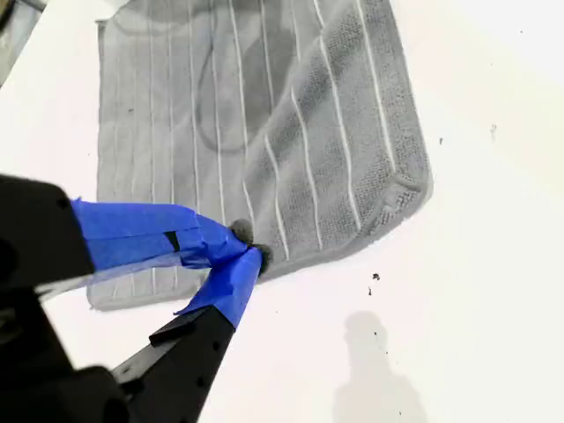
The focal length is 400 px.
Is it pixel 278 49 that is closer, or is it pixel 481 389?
pixel 481 389

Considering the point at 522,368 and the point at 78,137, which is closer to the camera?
the point at 522,368

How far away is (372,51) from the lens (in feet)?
0.669

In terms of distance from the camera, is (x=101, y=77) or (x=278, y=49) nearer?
(x=278, y=49)

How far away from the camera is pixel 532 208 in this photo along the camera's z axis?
0.165 m

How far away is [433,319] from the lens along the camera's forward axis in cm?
18.2

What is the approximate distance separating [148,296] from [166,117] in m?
0.143

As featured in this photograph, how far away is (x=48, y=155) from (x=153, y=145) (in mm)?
205

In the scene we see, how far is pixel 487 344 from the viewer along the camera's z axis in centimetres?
16.8

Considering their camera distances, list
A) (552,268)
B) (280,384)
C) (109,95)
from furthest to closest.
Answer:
(109,95)
(280,384)
(552,268)

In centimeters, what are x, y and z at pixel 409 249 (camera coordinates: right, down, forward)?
(6.0, 1.9, 19.3)

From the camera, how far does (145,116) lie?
0.344m

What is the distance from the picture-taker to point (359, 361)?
0.200 m

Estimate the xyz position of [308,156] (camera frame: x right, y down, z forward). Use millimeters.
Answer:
(13, -30, 220)

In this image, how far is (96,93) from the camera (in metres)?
0.409

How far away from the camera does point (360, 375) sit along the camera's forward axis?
0.198 meters

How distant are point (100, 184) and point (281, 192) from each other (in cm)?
21.8

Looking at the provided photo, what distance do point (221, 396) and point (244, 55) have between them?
22.3cm

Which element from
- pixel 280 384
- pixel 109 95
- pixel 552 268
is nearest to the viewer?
pixel 552 268

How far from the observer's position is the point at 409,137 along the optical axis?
0.190m

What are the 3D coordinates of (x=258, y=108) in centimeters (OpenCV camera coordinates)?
(-1.7, -6.6, 25.6)

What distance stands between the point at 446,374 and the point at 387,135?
4.41 inches

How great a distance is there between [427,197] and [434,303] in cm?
4.9
